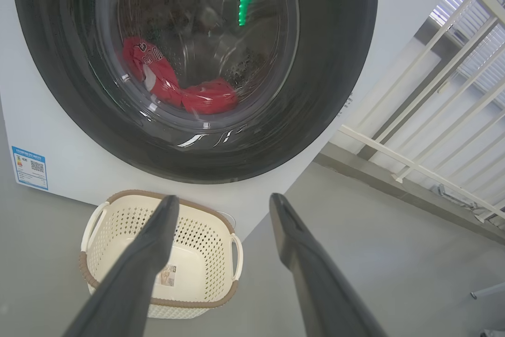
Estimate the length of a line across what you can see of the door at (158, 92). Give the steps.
Physical size: about 44.5 cm
Endpoints: (50, 92), (351, 92)
Size in pixels = 351 - 50 = 301 px
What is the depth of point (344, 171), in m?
1.341
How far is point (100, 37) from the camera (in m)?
0.338
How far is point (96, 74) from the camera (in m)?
0.339
